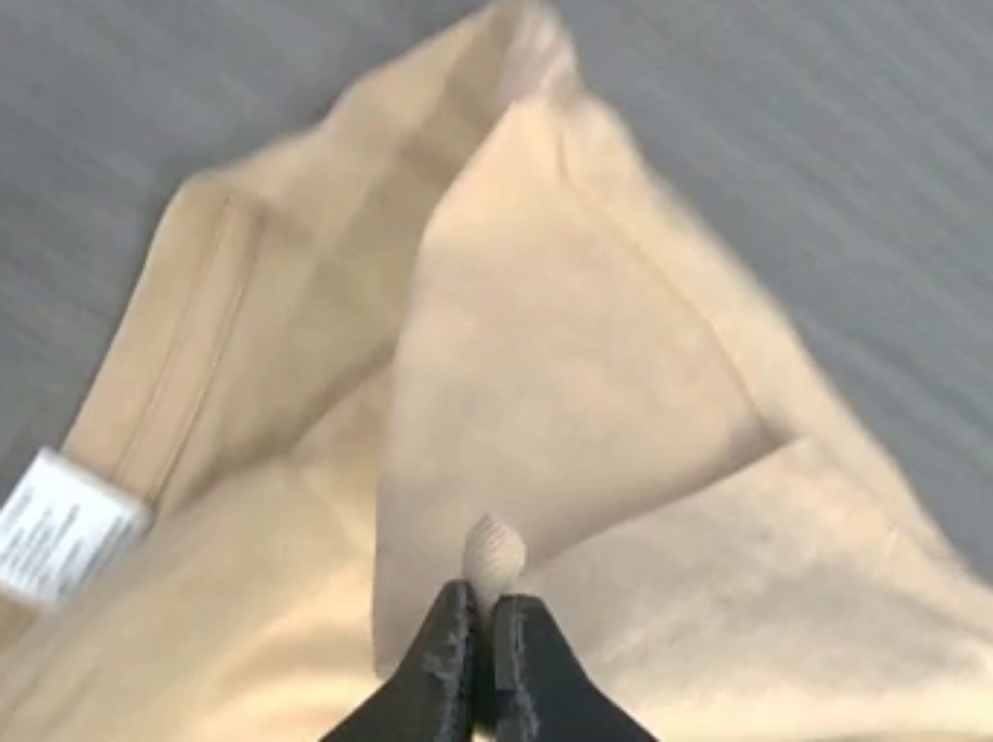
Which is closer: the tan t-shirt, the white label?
The white label.
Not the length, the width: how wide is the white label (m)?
Roughly 0.026 metres.
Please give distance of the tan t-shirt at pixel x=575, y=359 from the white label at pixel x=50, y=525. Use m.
Roughly 0.138 metres.
